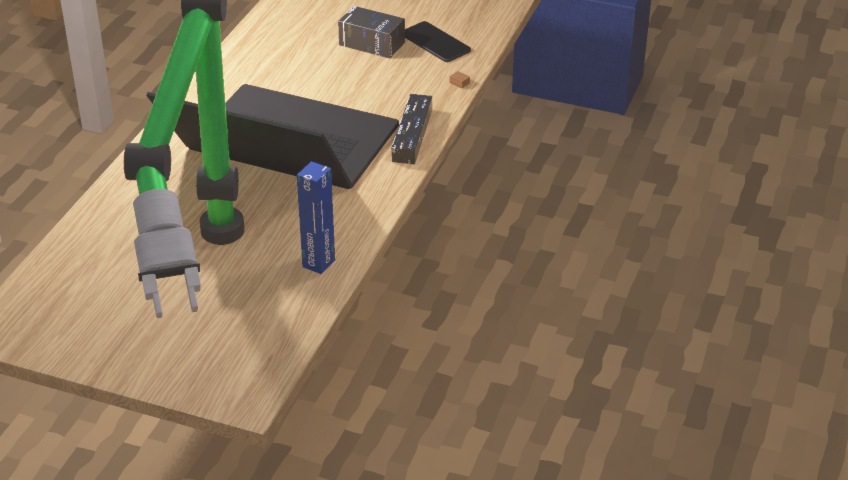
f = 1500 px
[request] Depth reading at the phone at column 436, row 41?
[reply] 3.28 m
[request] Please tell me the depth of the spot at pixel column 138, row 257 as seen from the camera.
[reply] 2.38 m
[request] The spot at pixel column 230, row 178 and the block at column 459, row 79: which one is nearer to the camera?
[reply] the spot at pixel column 230, row 178
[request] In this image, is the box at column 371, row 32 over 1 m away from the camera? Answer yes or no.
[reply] yes
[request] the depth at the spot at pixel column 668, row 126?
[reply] 4.30 m
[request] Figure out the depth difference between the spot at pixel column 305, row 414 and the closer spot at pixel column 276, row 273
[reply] 0.72 m
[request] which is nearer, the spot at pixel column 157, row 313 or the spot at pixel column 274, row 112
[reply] the spot at pixel column 157, row 313
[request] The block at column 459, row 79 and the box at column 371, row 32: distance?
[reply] 0.23 m
